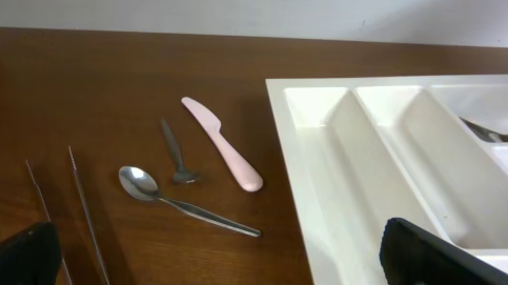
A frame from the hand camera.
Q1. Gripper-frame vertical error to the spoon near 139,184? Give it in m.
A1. In the gripper's own frame, the vertical correction needed to align with the spoon near 139,184 is 0.129 metres down.

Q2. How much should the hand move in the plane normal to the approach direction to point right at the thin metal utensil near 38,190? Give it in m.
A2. It's 0.176 metres to the left and 0.133 metres down.

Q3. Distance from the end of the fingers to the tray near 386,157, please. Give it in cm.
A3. Looks like 24.8 centimetres.

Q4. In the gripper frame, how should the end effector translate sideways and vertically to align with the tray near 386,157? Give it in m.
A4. To line the gripper up with the tray near 386,157 in its own frame, it should move 0.143 metres to the right and 0.090 metres down.

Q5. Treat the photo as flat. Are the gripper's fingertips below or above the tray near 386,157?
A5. The gripper's fingertips appear below the tray near 386,157 in the photo.

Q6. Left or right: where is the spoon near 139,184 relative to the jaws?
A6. The answer is left.

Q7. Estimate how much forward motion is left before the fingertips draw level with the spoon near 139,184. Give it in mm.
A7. The spoon near 139,184 is 195 millimetres ahead.

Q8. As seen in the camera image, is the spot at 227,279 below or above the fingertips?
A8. The spot at 227,279 appears below the fingertips in the camera image.

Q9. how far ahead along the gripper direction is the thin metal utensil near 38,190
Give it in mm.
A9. 189 millimetres forward.

